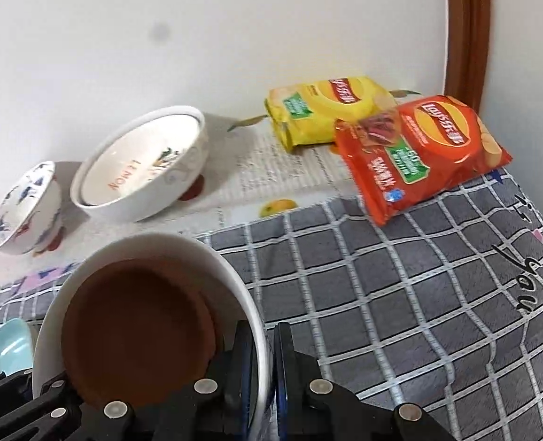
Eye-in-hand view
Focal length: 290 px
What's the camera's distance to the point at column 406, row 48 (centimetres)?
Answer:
roughly 38.8 centimetres
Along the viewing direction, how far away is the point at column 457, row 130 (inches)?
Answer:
roughly 9.8 inches
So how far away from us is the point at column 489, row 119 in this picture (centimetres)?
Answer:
roughly 39.4 centimetres
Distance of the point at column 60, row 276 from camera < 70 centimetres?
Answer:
yes
